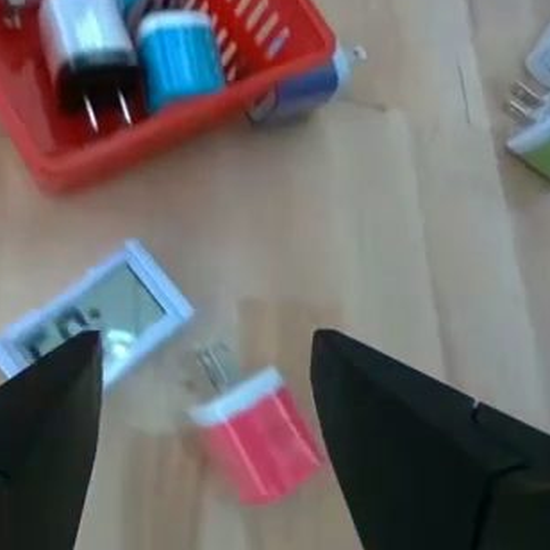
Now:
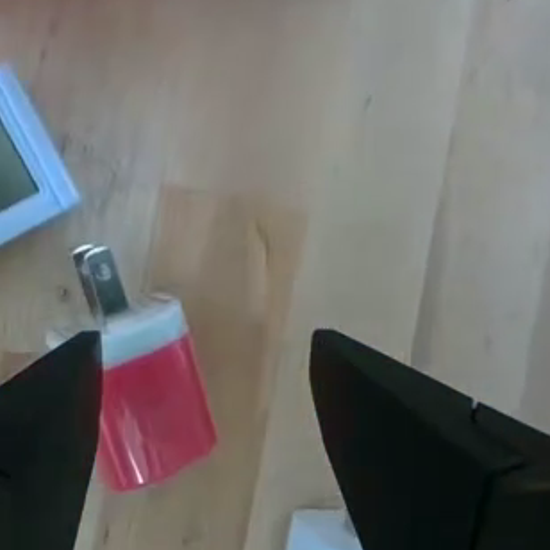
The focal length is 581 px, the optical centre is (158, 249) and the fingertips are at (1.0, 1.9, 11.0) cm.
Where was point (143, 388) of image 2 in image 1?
[255, 427]
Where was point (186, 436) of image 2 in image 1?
[293, 461]
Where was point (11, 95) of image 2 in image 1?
[140, 255]
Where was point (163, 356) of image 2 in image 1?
[265, 404]
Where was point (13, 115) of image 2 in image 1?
[143, 267]
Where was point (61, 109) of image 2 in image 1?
[167, 261]
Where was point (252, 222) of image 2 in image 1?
[306, 314]
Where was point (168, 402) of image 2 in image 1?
[275, 437]
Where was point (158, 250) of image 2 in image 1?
[247, 341]
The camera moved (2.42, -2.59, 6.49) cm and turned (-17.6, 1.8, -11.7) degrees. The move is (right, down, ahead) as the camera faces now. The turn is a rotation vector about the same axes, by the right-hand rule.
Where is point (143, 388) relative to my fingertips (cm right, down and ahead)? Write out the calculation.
Match in image 1: (255, 427)
Lens distortion: small
Without the rotation = (255, 427) rotated by (17.6, -1.8, 11.7) degrees = (214, 257)
Shift in y = 257 - 388 = -131 px
Pixels from centre = 257 - 249 = 8 px
Depth = (focal length × move down - pixels from centre × move ahead) / shift = (581 × (-2.59) - 8 × 6.49) / (-131) = (-1504.79 - 51.92) / (-131) = -1556.71 / (-131) = 11.9 cm
Right of the camera = (x - centre x) × depth / focal length = (143 - 158) × 11.9 / 581 = -0.3 cm
Down from the camera = (y - centre y) × depth / focal length = (388 - 249) × 11.9 / 581 = 2.8 cm
From the fingertips = (right, down, depth) - fingertips = (-0.3, 2.8, 11.9) - (1.0, 1.9, 11.0) = (-1.3, 0.9, 0.9) cm
Between the fingers? maybe
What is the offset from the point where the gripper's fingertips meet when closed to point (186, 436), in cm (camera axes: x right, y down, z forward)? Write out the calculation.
Match in image 1: (293, 461)
Lens distortion: small
Without the rotation = (293, 461) rotated by (17.6, -1.8, 11.7) degrees = (241, 293)
Shift in y = 293 - 436 = -143 px
Pixels from centre = 293 - 249 = 44 px
Depth = (focal length × move down - pixels from centre × move ahead) / shift = (581 × (-2.59) - 44 × 6.49) / (-143) = (-1504.79 - 285.56) / (-143) = -1790.35 / (-143) = 12.5 cm
Right of the camera = (x - centre x) × depth / focal length = (186 - 158) × 12.5 / 581 = 0.6 cm
Down from the camera = (y - centre y) × depth / focal length = (436 - 249) × 12.5 / 581 = 4.0 cm
From the fingertips = (right, down, depth) - fingertips = (0.6, 4.0, 12.5) - (1.0, 1.9, 11.0) = (-0.4, 2.1, 1.5) cm
Between the fingers? no
